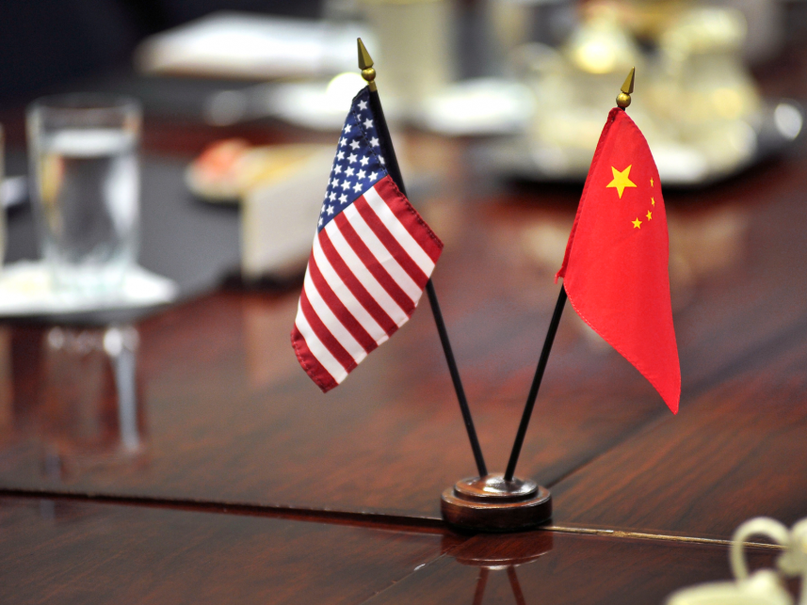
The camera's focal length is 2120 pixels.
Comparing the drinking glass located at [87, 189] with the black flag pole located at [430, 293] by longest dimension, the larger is the black flag pole.
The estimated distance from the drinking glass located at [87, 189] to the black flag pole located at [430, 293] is 0.5 metres.
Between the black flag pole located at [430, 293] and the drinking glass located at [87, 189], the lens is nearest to the black flag pole.
